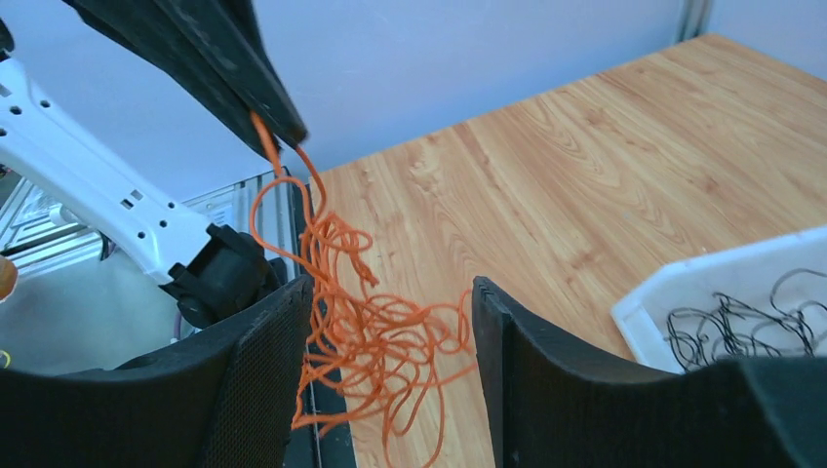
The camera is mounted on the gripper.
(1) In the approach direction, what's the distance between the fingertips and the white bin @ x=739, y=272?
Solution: 115 millimetres
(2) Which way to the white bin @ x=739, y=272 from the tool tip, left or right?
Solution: right
